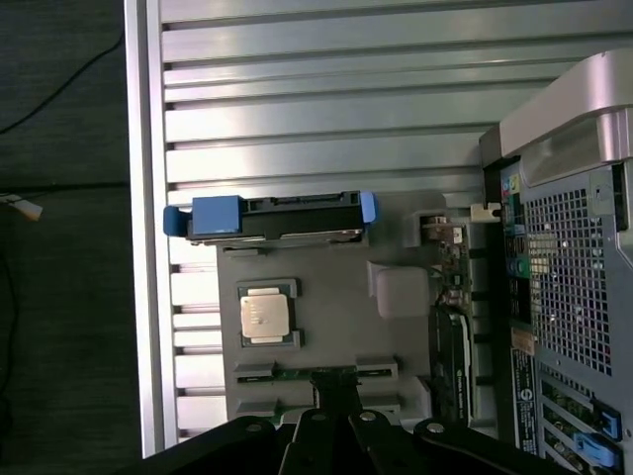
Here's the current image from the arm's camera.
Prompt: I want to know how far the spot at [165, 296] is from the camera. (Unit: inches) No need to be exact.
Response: 15 inches

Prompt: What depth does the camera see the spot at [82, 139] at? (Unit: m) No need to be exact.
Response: 1.29 meters

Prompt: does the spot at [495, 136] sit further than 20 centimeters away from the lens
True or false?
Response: true

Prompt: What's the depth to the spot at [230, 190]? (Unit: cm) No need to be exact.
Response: 38 centimeters

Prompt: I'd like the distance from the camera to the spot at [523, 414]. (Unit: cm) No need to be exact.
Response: 34 centimeters

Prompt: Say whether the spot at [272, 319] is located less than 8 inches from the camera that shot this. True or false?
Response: false

